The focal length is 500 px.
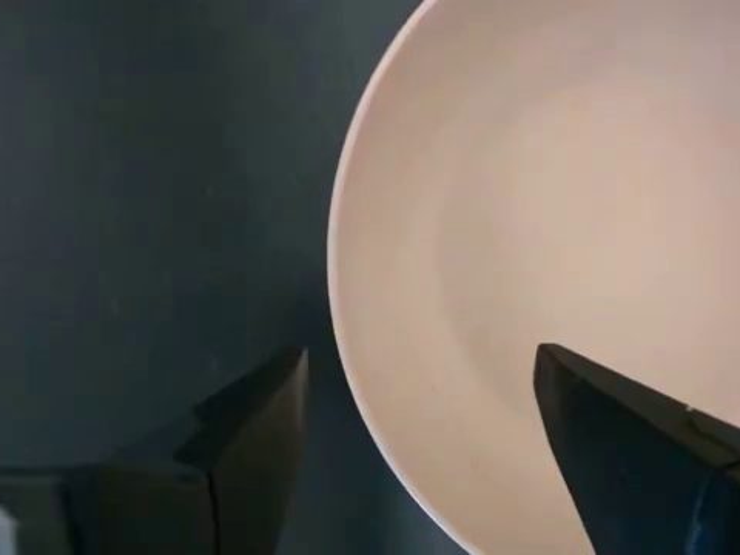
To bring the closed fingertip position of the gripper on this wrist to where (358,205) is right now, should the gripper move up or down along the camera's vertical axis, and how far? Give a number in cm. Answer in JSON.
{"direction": "up", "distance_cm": 3.9}

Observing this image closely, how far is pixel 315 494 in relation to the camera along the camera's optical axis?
199mm

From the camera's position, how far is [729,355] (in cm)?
19.0

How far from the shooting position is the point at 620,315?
0.19 metres

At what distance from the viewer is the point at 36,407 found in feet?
0.67

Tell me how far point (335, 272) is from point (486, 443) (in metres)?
0.09

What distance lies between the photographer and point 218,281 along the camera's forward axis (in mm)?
199

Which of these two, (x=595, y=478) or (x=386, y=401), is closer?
(x=595, y=478)

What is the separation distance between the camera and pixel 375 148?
14.2cm

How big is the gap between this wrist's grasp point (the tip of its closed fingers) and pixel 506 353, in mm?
96

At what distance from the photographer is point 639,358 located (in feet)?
0.63

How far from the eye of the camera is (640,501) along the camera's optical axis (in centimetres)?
6.9

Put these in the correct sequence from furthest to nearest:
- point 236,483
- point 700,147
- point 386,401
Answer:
point 700,147 → point 386,401 → point 236,483

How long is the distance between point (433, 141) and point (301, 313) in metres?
0.08

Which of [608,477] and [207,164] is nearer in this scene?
[608,477]

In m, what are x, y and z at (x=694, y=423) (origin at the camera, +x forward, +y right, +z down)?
(0.067, 0.045, 0.020)

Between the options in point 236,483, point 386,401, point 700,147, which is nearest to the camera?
point 236,483

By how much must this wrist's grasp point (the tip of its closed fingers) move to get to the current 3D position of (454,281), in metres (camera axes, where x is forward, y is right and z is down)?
(0.076, 0.020, -0.017)

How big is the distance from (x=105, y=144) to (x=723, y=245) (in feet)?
0.82

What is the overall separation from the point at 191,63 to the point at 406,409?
15.8 centimetres

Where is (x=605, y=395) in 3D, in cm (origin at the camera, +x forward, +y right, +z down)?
(7.7, 3.7, 1.9)

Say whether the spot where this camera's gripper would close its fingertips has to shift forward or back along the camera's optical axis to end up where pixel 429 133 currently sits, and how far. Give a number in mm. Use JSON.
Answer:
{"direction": "forward", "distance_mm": 52}

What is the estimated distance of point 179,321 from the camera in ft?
0.66

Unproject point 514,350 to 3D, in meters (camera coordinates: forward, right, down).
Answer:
(0.194, 0.057, 0.029)

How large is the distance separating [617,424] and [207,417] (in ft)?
0.20

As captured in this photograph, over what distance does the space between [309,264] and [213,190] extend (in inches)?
1.92

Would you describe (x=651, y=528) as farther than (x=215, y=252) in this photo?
No
